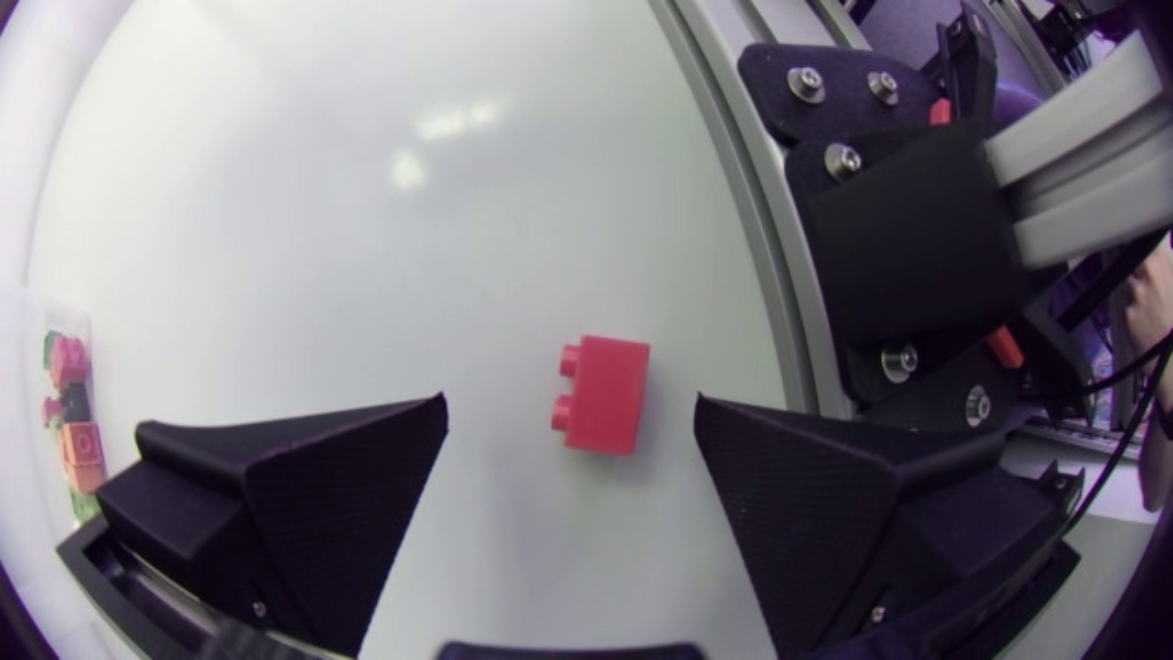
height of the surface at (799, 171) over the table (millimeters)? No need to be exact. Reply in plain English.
Measured up from the table, the surface at (799, 171) is at 45 mm.
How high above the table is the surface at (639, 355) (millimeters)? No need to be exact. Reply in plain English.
The surface at (639, 355) is 31 mm above the table.
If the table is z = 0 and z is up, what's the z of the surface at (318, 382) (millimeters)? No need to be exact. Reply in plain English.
The surface at (318, 382) is 0 mm above the table.
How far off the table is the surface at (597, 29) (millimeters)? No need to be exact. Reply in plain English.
Relative to the table, the height of the surface at (597, 29) is 0 mm.
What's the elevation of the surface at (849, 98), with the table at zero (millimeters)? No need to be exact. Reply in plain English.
Relative to the table, the height of the surface at (849, 98) is 46 mm.
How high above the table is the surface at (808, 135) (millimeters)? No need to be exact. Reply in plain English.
The surface at (808, 135) is 46 mm above the table.
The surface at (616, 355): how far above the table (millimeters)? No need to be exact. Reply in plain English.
Relative to the table, the height of the surface at (616, 355) is 32 mm.
